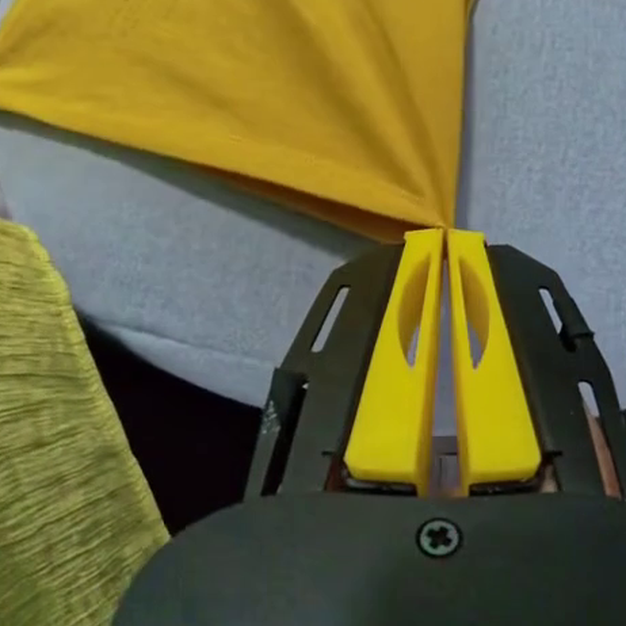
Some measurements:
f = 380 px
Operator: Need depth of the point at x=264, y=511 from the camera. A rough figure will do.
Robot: 2 inches.
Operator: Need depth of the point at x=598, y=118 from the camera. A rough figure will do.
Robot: 7 inches.
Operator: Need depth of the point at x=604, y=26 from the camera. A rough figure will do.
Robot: 6 inches.
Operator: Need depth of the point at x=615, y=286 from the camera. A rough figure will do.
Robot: 7 inches.
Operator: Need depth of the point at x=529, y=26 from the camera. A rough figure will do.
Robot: 7 inches.
